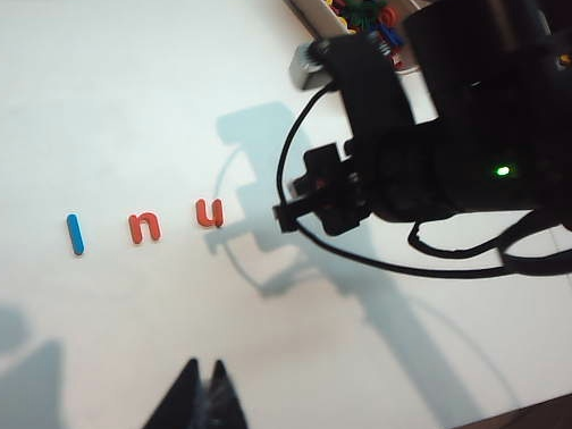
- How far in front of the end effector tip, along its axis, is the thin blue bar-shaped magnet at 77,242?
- Approx. 25.3 centimeters
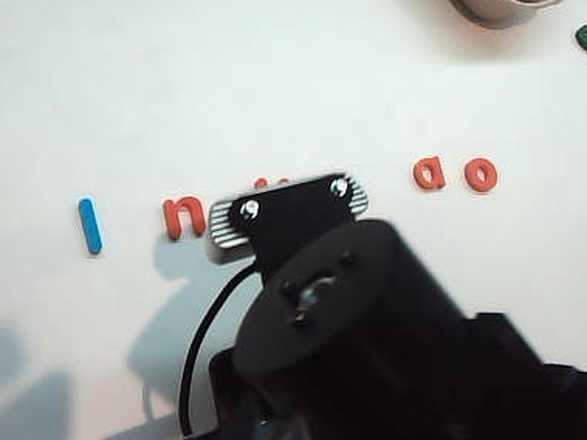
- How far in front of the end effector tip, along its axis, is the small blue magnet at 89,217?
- Approx. 26.0 centimeters
